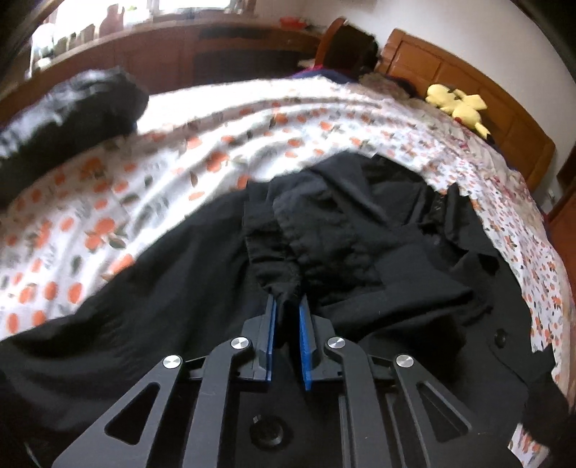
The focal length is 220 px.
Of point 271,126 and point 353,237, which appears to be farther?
point 271,126

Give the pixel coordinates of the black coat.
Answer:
(360,245)

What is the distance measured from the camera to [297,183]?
0.21m

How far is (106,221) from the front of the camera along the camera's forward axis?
0.580 ft

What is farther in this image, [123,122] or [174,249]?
[123,122]

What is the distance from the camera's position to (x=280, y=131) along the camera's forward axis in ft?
1.08

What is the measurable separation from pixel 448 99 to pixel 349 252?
1450mm

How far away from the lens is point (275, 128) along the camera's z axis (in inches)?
12.95

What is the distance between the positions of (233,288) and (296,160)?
208mm

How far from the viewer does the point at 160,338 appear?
121 mm

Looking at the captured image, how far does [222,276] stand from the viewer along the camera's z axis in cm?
15.6

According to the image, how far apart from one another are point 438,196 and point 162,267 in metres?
0.38

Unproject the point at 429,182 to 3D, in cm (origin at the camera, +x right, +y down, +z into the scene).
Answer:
(27.8, -12.5, 36.3)

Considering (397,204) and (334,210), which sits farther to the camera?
(397,204)

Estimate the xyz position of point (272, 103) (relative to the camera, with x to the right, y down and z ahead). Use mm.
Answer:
(-34, -286, 380)

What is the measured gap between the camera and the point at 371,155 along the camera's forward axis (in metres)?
0.35

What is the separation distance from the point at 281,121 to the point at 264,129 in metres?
0.05

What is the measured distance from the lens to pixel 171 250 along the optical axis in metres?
0.16
